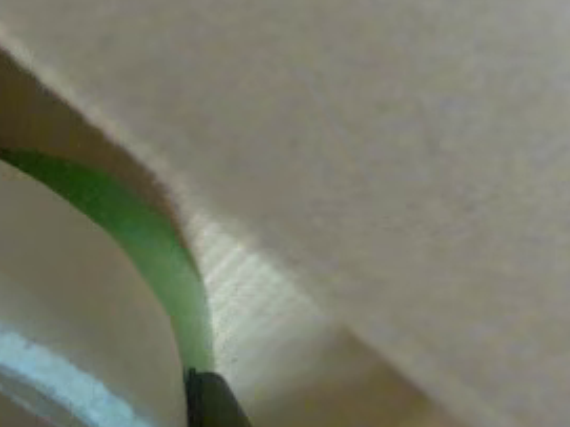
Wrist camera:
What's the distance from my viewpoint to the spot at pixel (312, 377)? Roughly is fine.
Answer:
~16 cm
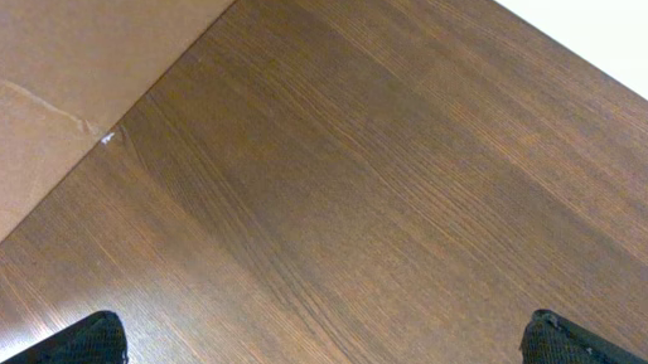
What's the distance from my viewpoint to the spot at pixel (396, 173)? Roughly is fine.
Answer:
~45 cm
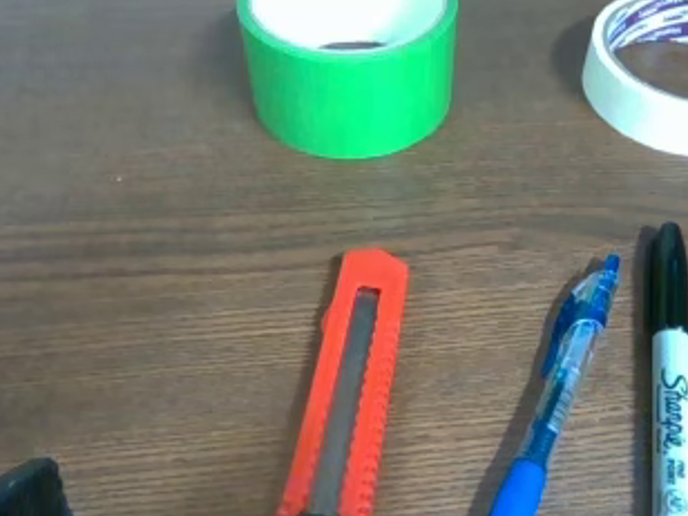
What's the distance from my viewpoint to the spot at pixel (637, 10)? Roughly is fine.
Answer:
~33 cm
